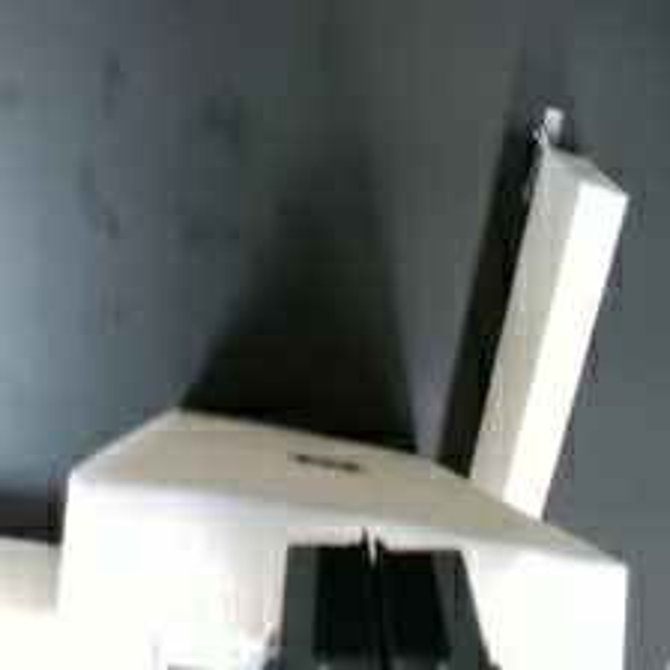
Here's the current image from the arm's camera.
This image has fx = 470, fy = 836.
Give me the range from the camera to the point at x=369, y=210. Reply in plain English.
The depth at the point at x=369, y=210 is 20.4 cm.

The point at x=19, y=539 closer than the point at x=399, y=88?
nope

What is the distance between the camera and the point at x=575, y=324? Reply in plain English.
The point at x=575, y=324 has a depth from the camera of 19.3 cm.

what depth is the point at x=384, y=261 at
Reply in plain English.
In camera coordinates, the point at x=384, y=261 has a depth of 21.1 cm.

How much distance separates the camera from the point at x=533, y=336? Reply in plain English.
The depth at the point at x=533, y=336 is 20.1 cm.

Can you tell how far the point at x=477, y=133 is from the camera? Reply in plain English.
The point at x=477, y=133 appears at a camera distance of 20.0 cm.

